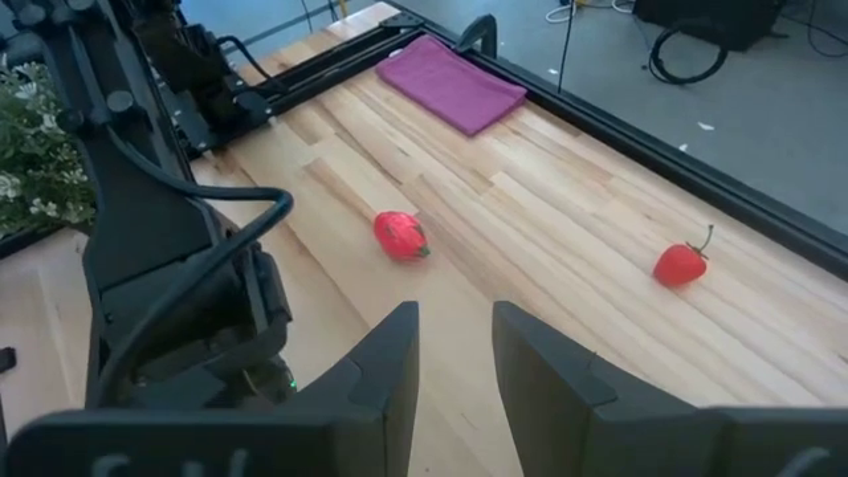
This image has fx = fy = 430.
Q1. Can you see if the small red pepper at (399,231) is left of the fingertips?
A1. yes

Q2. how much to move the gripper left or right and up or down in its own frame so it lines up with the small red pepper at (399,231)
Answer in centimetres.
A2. 3.4 centimetres left; 9.7 centimetres down

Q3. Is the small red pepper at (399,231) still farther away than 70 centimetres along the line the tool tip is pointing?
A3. no

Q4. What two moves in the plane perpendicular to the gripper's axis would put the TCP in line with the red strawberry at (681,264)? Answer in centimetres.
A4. 24.7 centimetres right; 11.5 centimetres down

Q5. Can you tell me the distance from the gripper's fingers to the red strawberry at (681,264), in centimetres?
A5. ~40.0 centimetres

